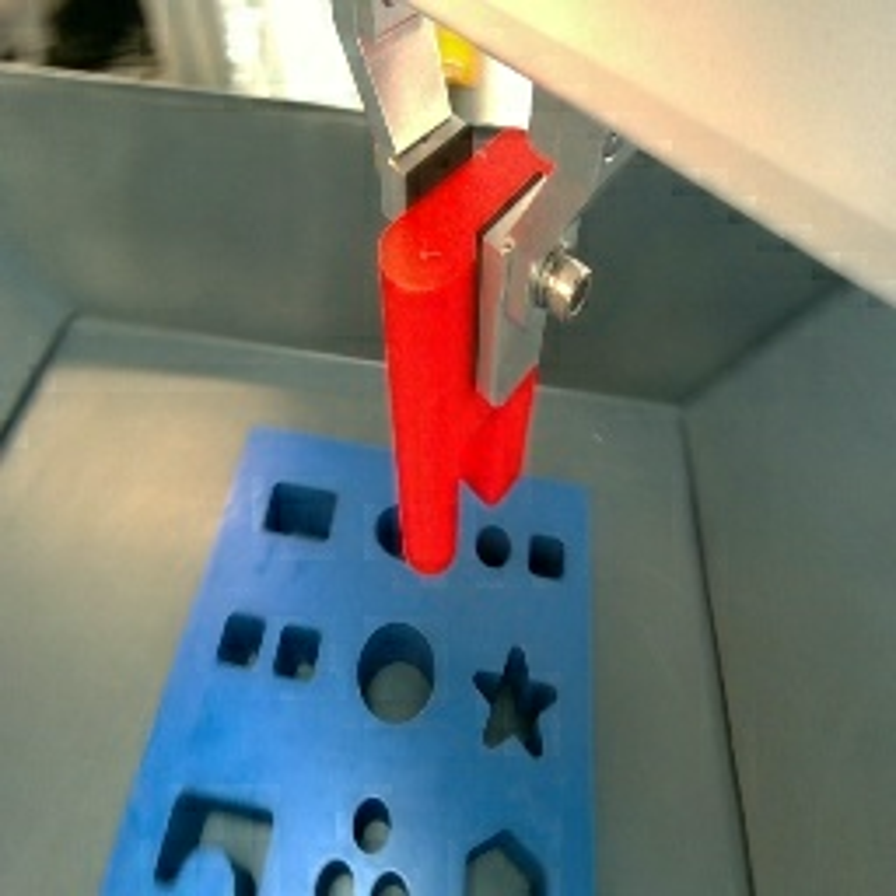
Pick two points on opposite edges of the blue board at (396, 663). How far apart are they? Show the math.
True size ≈ 22.9 cm
Edges: (176, 663), (589, 663)
Size in pixels = 589 - 176 = 413 px
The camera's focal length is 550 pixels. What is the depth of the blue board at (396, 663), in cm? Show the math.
Depth = focal length · true size / size in pixels = 550 · 22.9 / 413 = 30.5 cm
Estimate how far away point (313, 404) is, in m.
0.445
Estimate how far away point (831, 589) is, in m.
0.318
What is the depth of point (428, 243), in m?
0.122
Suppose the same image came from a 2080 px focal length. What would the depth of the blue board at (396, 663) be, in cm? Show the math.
Depth = focal length · true size / size in pixels = 2080 · 22.9 / 413 = 115.3 cm
